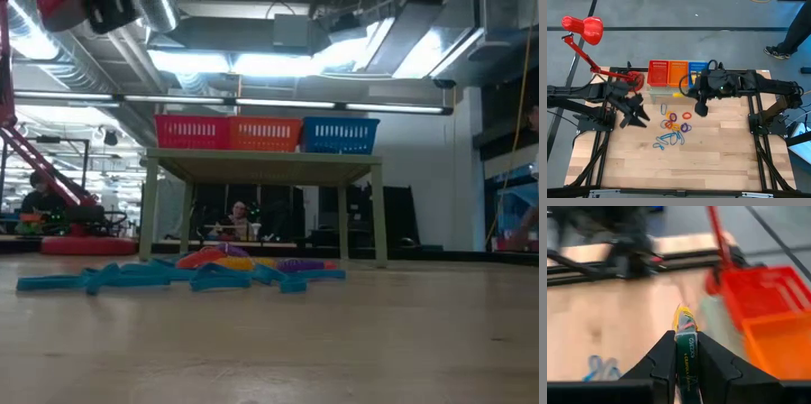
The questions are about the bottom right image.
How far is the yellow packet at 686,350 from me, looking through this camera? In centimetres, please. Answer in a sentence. That's 9.0 cm.
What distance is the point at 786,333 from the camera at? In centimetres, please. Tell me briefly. Approximately 37.0 cm.
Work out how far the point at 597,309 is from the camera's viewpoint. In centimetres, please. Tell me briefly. Roughly 56.6 cm.
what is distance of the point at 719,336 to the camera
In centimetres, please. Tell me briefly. About 36.9 cm from the camera.
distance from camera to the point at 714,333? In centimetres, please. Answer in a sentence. The camera is 37.2 cm from the point at 714,333.
